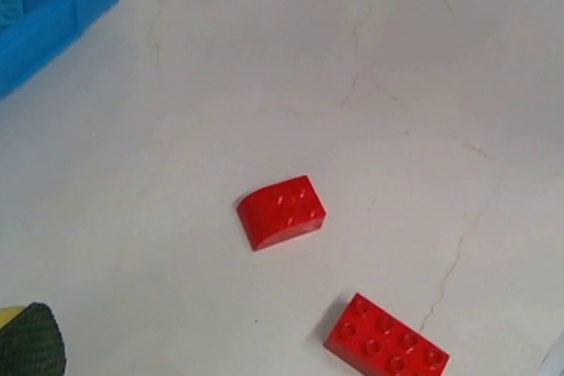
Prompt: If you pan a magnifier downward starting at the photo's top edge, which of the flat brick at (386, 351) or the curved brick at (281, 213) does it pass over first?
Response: The curved brick.

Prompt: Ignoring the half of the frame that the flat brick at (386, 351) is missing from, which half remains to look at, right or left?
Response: Right.

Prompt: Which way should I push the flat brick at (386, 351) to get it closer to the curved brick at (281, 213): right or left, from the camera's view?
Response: Left.

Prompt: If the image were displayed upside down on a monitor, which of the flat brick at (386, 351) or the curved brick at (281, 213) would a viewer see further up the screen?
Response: The flat brick.

